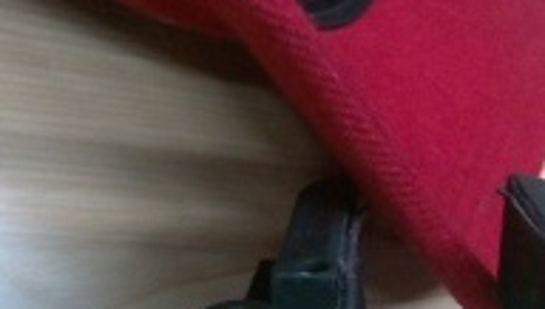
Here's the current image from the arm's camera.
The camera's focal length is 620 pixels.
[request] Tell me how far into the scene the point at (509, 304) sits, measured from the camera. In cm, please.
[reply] 9.3
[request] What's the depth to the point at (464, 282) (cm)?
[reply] 9.8
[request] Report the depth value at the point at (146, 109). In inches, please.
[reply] 6.1
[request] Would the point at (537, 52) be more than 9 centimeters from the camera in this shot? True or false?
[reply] true
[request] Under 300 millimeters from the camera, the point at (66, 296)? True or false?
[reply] true
